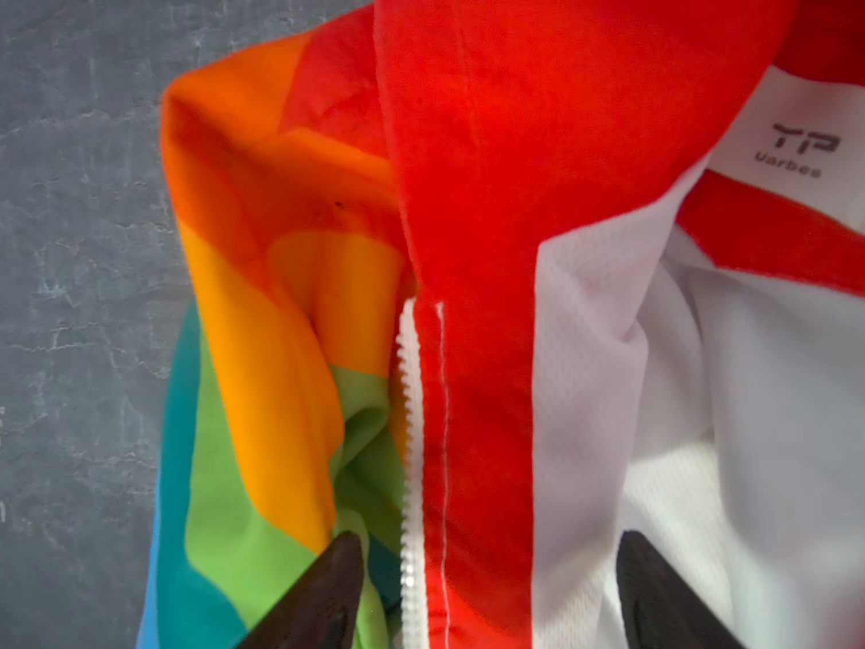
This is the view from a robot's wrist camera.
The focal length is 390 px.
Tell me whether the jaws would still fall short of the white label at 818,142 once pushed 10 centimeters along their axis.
no
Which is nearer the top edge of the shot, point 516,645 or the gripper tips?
the gripper tips
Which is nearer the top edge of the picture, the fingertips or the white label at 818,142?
the white label at 818,142
